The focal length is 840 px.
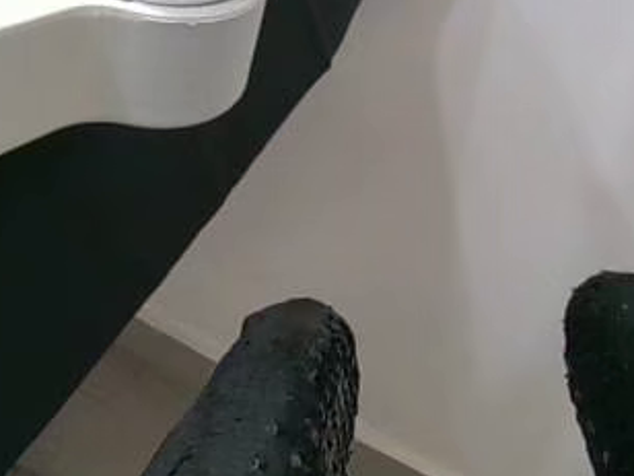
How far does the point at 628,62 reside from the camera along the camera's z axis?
44.6 cm

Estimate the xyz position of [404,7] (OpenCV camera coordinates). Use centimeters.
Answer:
(5.2, -13.7, 50.1)

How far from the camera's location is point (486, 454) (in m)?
0.767

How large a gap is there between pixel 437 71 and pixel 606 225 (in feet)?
0.473

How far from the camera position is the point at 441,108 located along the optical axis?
1.741 feet

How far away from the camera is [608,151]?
48.6 centimetres

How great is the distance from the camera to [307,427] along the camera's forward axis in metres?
0.070

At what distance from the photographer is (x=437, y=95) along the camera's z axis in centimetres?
52.6

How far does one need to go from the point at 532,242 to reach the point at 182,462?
0.519m

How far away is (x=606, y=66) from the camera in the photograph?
1.489ft

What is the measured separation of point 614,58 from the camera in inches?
17.68

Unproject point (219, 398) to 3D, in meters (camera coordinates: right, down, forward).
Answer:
(-0.008, 0.014, 0.073)

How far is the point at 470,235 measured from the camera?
588mm

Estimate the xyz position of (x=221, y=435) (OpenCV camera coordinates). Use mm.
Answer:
(-7, 16, 68)
